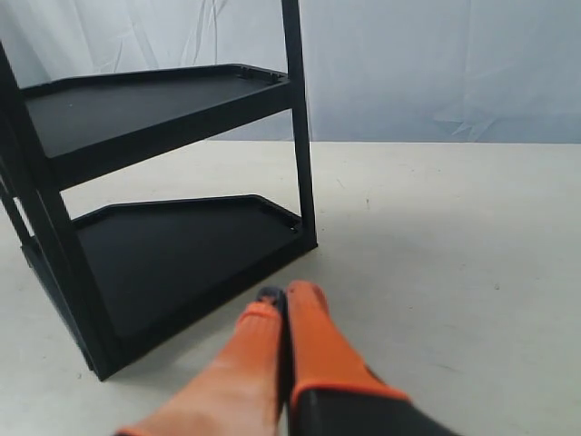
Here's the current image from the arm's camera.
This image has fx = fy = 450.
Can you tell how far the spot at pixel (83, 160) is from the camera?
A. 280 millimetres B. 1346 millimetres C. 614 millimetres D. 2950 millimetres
A

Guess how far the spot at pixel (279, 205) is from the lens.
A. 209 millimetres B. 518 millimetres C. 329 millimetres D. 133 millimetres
B

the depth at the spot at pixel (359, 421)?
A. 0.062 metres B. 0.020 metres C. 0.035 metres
A

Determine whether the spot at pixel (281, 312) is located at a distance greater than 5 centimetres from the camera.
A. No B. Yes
B

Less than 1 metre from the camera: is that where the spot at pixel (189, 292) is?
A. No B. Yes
B

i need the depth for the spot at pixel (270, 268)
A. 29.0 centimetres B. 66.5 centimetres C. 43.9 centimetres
C

